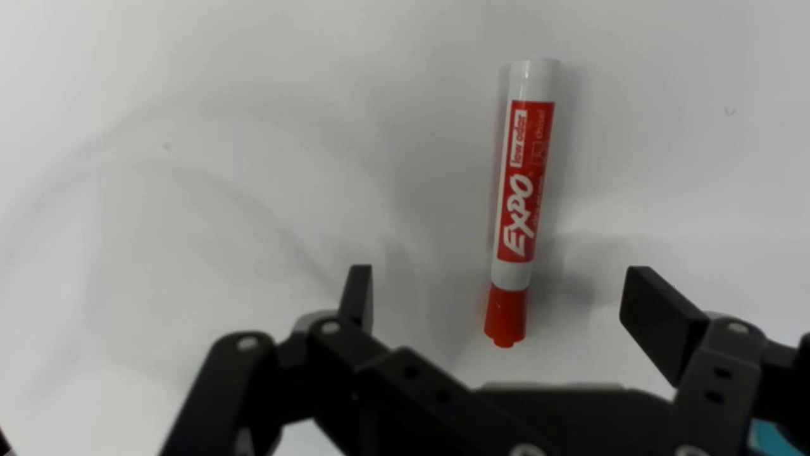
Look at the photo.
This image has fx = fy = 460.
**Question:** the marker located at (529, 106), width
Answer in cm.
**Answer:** Roughly 1.6 cm.

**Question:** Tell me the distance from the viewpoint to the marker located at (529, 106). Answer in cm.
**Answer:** Roughly 17.2 cm.

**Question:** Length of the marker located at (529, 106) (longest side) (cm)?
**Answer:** Roughly 12.1 cm.

